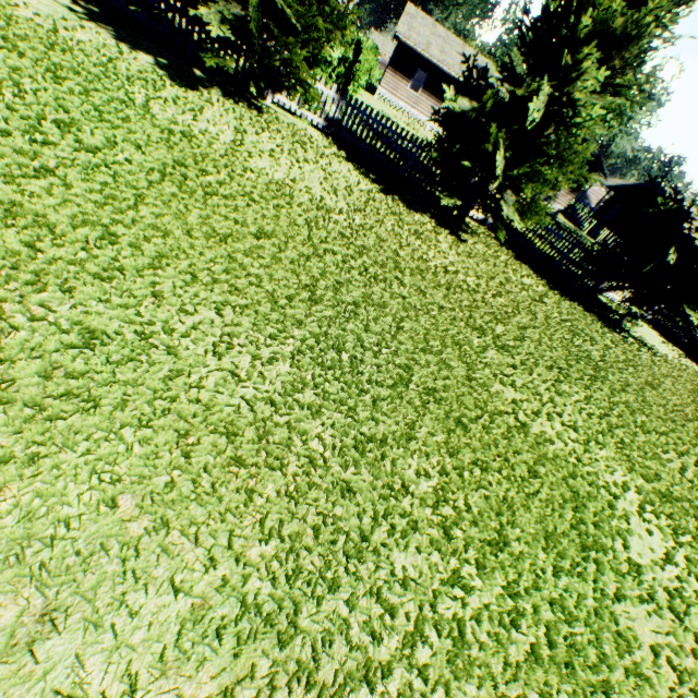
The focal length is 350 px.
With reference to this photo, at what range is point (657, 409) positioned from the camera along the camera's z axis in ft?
26.4

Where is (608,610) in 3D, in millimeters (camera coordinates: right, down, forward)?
(2464, 2485, 3320)

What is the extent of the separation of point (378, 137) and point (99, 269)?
10773 mm

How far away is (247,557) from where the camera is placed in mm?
2240

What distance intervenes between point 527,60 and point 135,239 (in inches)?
392

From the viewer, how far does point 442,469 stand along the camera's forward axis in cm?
363

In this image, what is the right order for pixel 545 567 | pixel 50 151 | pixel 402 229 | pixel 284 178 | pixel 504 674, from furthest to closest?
pixel 402 229 > pixel 284 178 > pixel 50 151 > pixel 545 567 > pixel 504 674

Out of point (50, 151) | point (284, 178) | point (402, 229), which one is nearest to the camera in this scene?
point (50, 151)

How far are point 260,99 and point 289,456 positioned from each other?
11838 millimetres

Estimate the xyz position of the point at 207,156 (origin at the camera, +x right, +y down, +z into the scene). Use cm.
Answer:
(-247, -337, 611)

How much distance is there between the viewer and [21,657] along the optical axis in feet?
5.28

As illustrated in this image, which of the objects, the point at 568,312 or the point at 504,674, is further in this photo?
the point at 568,312

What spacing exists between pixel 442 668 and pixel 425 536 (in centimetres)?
85

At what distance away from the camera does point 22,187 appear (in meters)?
3.62

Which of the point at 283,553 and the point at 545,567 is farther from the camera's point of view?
the point at 545,567

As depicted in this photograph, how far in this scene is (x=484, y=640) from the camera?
261 centimetres

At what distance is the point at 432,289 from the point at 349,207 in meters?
2.77

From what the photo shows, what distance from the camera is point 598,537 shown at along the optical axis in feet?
13.0

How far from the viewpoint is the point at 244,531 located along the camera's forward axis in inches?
91.5

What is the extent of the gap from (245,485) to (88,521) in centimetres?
93

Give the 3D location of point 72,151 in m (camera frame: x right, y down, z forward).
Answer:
(-3.47, -2.48, 4.38)

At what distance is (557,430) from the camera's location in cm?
525

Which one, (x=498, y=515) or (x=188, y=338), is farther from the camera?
(x=498, y=515)
